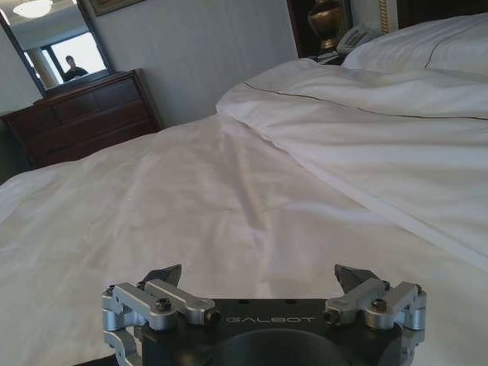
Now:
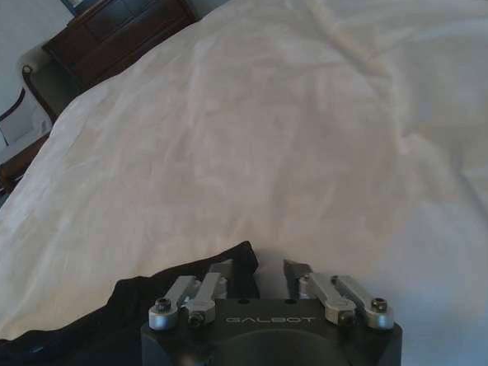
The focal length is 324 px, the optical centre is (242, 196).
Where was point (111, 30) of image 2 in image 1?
[76, 116]
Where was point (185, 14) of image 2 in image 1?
[149, 118]
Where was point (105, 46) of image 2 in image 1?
[66, 129]
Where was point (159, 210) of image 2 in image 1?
[61, 313]
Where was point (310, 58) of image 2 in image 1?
[221, 200]
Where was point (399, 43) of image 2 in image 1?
[279, 206]
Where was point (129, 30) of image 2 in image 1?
[93, 119]
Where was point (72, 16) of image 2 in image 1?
[40, 97]
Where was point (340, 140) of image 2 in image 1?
[220, 276]
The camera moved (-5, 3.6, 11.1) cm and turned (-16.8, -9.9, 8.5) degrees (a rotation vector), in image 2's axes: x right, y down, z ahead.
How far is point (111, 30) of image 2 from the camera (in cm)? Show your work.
Match in image 1: (76, 116)
Lens distortion: small
With the camera's turn undone = (76, 116) rotated by (16.8, 9.9, -8.5) degrees = (111, 39)
Shift in y = 39 - 30 = 9 px, too small to triangulate
Depth by eye: about 250.2 cm
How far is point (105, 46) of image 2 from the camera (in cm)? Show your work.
Match in image 1: (66, 129)
Lens distortion: small
With the camera's turn undone = (66, 129) rotated by (16.8, 9.9, -8.5) degrees = (105, 55)
Shift in y = 55 - 46 = 9 px, too small to triangulate
Depth by eye: about 256.8 cm
